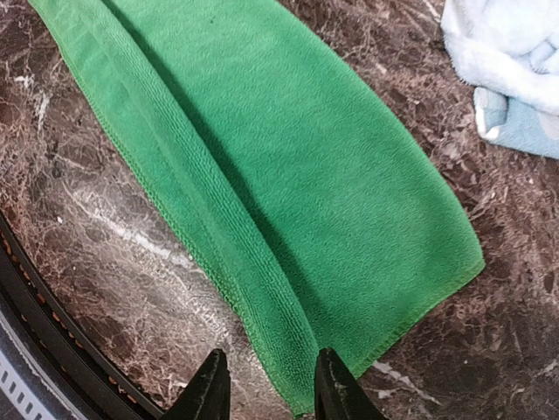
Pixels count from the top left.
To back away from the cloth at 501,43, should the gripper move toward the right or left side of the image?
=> left
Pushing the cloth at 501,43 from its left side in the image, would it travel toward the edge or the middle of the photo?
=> the edge
